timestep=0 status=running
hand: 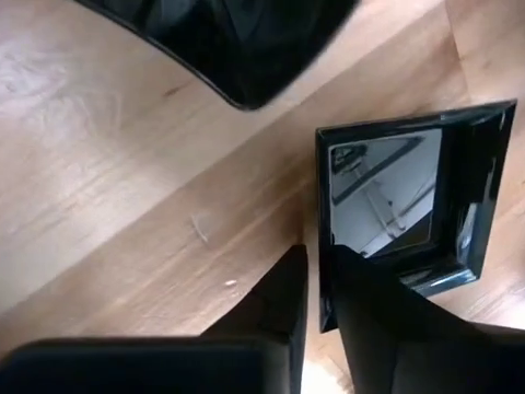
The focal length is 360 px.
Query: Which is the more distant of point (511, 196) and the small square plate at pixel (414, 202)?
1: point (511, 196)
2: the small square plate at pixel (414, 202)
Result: 1: point (511, 196)
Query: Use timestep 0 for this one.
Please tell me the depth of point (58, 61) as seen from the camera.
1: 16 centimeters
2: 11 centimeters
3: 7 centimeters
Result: 3: 7 centimeters
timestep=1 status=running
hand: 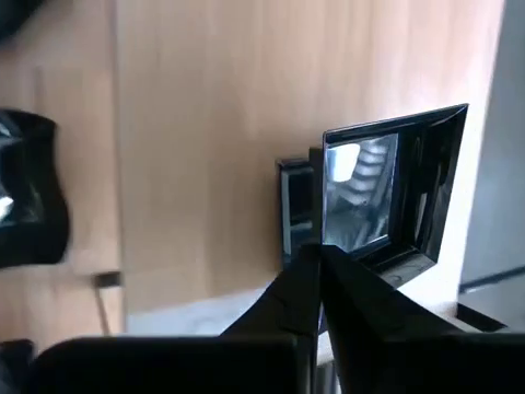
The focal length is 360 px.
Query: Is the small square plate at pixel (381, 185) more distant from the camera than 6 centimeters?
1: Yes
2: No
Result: 1: Yes
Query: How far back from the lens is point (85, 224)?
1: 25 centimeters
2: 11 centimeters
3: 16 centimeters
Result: 1: 25 centimeters
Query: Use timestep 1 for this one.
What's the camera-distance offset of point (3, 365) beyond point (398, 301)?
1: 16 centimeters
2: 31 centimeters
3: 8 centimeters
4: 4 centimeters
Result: 1: 16 centimeters
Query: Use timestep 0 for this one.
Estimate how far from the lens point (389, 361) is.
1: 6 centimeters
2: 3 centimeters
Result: 1: 6 centimeters
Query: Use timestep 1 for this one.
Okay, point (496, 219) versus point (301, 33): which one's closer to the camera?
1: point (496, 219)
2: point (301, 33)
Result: 2: point (301, 33)
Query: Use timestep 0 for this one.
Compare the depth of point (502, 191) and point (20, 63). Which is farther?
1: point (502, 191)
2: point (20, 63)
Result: 1: point (502, 191)
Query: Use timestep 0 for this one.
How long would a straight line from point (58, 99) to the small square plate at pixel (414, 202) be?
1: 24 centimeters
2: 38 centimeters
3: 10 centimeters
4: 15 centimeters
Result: 3: 10 centimeters
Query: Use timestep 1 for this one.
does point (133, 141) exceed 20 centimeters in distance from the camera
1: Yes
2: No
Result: 2: No
